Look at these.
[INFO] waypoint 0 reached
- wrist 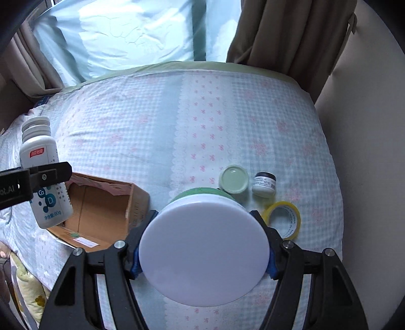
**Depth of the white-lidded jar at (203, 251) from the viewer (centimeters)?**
about 7.0 cm

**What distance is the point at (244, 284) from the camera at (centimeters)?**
about 6.7 cm

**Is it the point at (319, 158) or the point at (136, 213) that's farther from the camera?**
the point at (319, 158)

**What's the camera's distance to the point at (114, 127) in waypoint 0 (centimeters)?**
about 44.5 cm

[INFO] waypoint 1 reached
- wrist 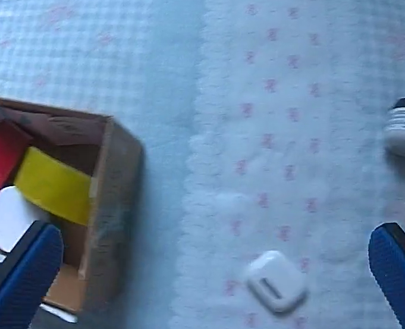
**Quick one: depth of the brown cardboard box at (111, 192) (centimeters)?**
about 31.1 cm

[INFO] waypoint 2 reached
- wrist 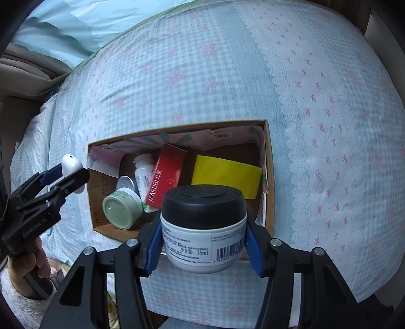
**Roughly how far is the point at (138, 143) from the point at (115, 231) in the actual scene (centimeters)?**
about 16.9 cm

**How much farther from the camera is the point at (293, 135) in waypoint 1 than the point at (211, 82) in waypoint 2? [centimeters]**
9.6 cm

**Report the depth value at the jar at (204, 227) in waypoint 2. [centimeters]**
about 7.8 cm

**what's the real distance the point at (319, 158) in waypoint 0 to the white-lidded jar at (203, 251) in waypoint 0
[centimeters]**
about 50.9 cm

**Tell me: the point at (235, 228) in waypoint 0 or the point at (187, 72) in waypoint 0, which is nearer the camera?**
the point at (235, 228) in waypoint 0

